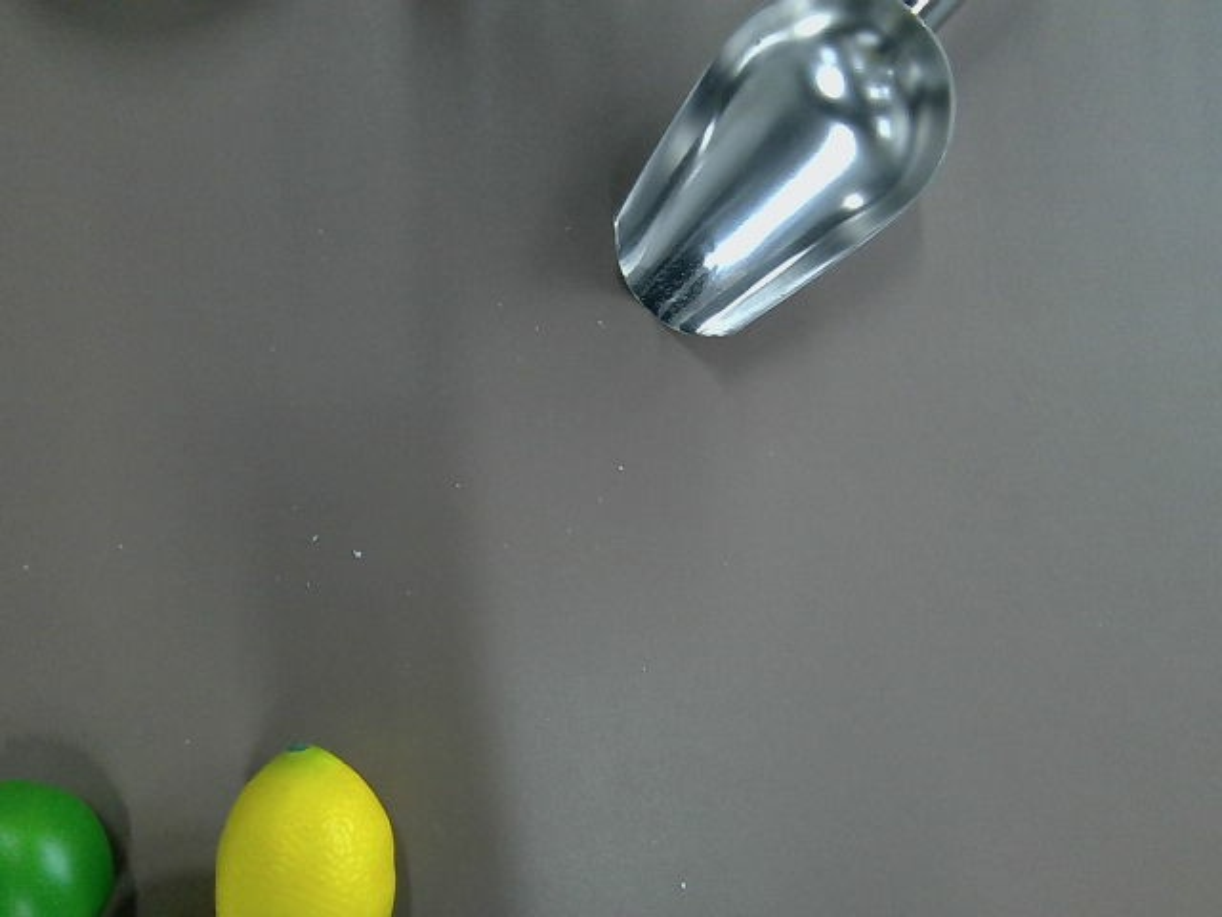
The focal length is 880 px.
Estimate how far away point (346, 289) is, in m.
0.38
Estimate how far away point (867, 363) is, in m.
0.38
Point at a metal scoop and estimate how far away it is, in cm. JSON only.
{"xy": [791, 163], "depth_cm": 35.7}
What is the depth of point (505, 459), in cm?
38.0
